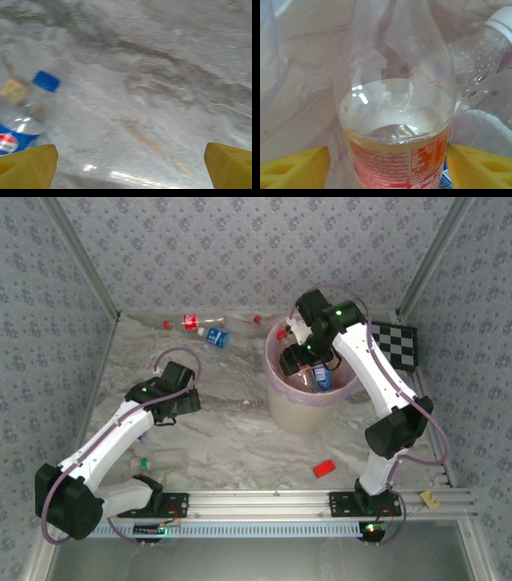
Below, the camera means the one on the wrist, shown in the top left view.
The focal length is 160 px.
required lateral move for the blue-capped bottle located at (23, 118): Left
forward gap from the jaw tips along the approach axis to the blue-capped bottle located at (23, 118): 108 millimeters
